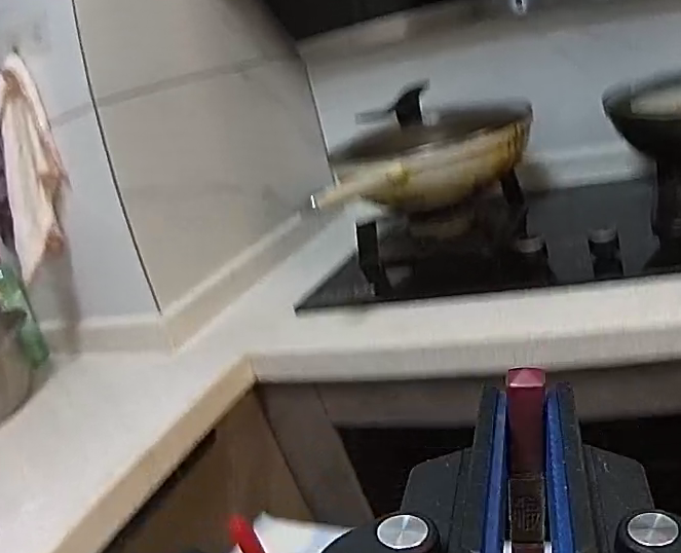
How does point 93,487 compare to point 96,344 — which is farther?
point 96,344

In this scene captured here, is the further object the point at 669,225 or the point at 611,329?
the point at 669,225

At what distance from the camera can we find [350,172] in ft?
2.897

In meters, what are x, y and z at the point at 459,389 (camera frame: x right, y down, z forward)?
(0.132, 0.128, 0.706)

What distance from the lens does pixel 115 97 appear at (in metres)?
0.829

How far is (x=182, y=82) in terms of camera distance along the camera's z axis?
94.8 cm

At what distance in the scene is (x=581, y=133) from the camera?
3.517 feet

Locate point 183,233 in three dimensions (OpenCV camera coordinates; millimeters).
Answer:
(-239, -61, 940)

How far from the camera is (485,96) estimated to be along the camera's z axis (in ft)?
3.697

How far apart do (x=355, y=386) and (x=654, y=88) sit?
546mm

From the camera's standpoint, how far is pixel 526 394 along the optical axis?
10.7cm

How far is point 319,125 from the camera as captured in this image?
4.275 feet

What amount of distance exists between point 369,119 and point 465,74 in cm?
20.3

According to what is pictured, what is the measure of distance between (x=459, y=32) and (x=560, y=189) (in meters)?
0.348

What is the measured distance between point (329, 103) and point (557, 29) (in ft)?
1.588

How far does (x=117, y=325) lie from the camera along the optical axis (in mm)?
926

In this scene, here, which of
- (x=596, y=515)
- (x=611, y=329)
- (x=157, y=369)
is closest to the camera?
(x=596, y=515)

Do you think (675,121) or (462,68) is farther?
(462,68)

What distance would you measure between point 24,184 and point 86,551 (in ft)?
1.720

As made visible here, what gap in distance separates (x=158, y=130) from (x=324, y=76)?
464 mm

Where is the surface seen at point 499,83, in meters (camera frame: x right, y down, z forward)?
(0.281, -0.354, 1.104)

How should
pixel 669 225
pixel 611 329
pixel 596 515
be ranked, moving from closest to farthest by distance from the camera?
pixel 596 515, pixel 611 329, pixel 669 225

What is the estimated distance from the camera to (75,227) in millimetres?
900
